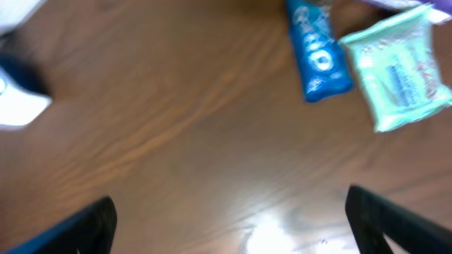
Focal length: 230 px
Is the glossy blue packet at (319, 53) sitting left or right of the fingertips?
right
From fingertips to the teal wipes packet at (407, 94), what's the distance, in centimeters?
28.8 centimeters
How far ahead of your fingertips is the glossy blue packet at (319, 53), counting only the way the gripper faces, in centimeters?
22.0 centimeters
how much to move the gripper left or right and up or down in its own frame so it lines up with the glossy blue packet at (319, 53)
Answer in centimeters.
11.6 centimeters to the right, then 3.6 centimeters up
